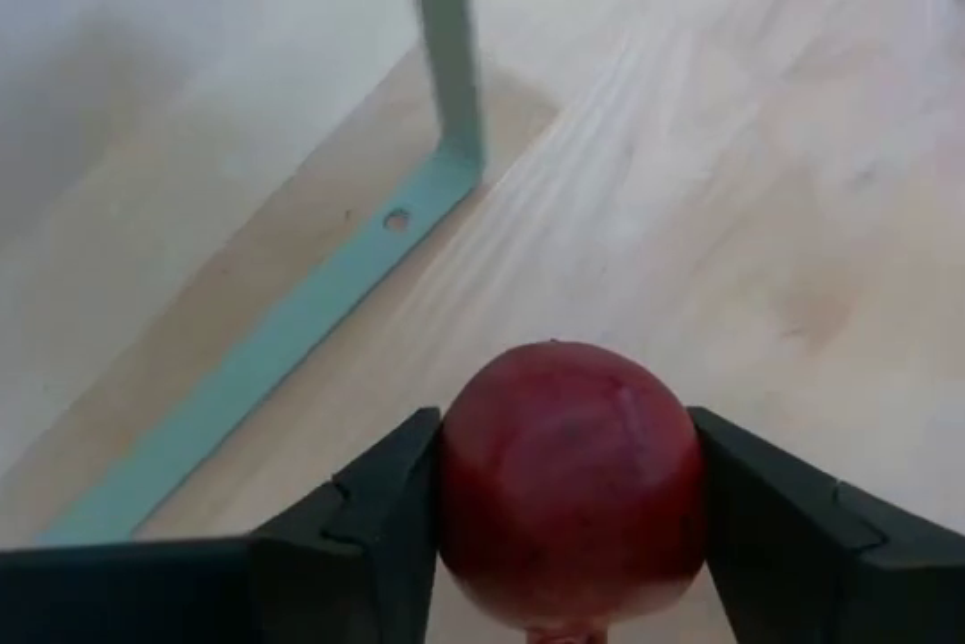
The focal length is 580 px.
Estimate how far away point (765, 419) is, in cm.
13.2
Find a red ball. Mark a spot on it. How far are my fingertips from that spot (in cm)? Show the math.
Where the fingertips would meet: at (565, 429), depth ≈ 11.0 cm
Red ball: at (572, 501), depth ≈ 8.3 cm
Forward = object depth − fingertip depth = 8.3 − 11.0 = -2.7 cm
Right of the fingertips ≈ -0.1 cm
Down from the fingertips ≈ 0.6 cm
Total distance = √(forward² + right² + down²) = √((-2.7)² + (-0.1)² + 0.6²) = 2.8 cm
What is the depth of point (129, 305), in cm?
14.3
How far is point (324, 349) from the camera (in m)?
0.139
